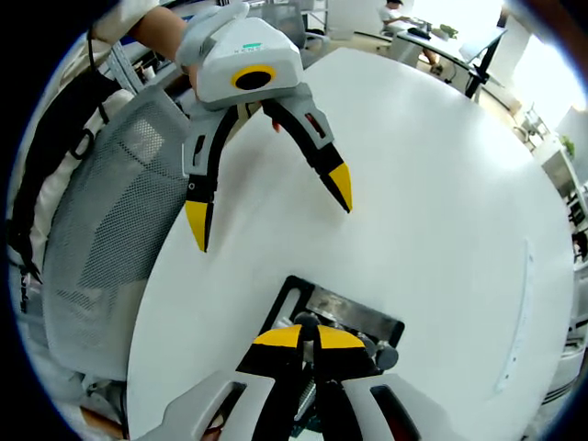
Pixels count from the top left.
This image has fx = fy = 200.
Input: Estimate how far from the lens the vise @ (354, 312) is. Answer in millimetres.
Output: 149mm.
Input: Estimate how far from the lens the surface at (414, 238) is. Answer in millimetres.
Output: 210mm.
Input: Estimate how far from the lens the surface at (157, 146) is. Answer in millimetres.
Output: 200mm.
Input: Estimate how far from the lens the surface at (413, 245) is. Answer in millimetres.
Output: 208mm.
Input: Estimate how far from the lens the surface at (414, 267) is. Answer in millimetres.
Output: 200mm.
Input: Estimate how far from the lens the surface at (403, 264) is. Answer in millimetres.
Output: 202mm.
